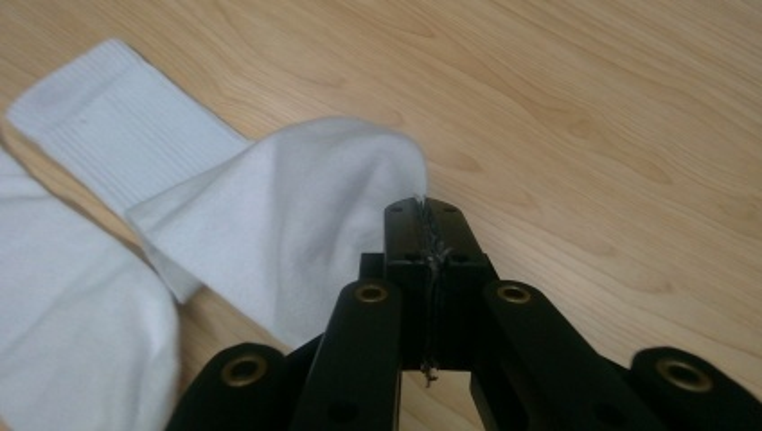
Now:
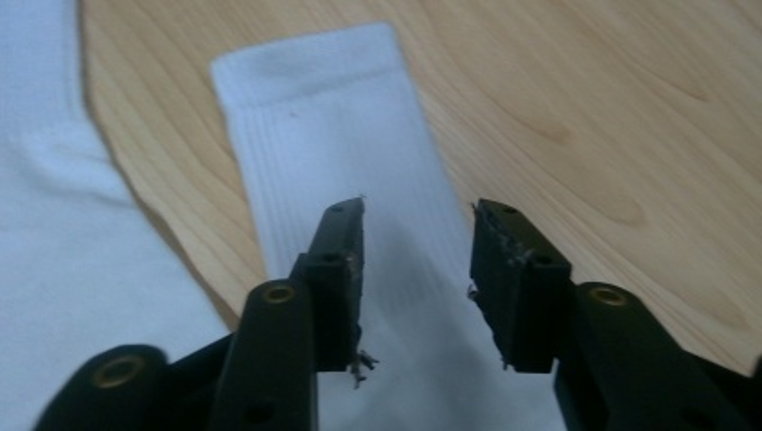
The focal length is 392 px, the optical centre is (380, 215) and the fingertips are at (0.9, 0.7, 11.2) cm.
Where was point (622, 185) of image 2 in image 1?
[387, 104]
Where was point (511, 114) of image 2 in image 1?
[303, 77]
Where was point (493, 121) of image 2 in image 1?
[291, 85]
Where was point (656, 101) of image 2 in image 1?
[401, 45]
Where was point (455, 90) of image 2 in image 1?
[261, 72]
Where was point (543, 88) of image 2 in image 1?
[323, 56]
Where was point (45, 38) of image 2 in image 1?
out of view
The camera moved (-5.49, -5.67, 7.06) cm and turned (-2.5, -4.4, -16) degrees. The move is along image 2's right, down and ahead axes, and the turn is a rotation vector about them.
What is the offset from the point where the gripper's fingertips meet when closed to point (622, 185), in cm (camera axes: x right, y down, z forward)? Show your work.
In image 1: (387, 104)
Lens distortion: small
With the camera's turn undone = (387, 104) rotated by (2.5, 4.4, 16) degrees = (451, 95)
Shift in x = 451 − 622 = -171 px
Pixels from centre = 451 − 380 = 71 px
Depth = (focal length × move right − pixels from centre × move ahead) / shift = (392 × (-5.49) − 71 × 7.06) / (-171) = (-2152.08 − 501.26) / (-171) = -2653.34 / (-171) = 15.5 cm
Right of the camera = (x − centre x) × depth / focal length = (622 − 380) × 15.5 / 392 = 9.6 cm
Down from the camera = (y − centre y) × depth / focal length = (185 − 215) × 15.5 / 392 = -1.2 cm
Offset = (right, down, depth) − fingertips = (9.6, -1.2, 15.5) − (0.9, 0.7, 11.2) = (8.7, -1.9, 4.3) cm
Between the fingers? no
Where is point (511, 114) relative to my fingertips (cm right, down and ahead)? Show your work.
In image 1: (303, 77)
Lens distortion: small
With the camera's turn undone = (303, 77) rotated by (2.5, 4.4, 16) degrees = (376, 47)
Shift in x = 376 − 511 = -135 px
Pixels from centre = 376 − 380 = -4 px
Depth = (focal length × move right − pixels from centre × move ahead) / shift = (392 × (-5.49) − (-4) × 7.06) / (-135) = (-2152.08 − (-28.24)) / (-135) = -2123.84 / (-135) = 15.7 cm
Right of the camera = (x − centre x) × depth / focal length = (511 − 380) × 15.7 / 392 = 5.2 cm
Down from the camera = (y − centre y) × depth / focal length = (114 − 215) × 15.7 / 392 = -4.0 cm
Offset = (right, down, depth) − fingertips = (5.2, -4.0, 15.7) − (0.9, 0.7, 11.2) = (4.3, -4.7, 4.5) cm
Between the fingers? no
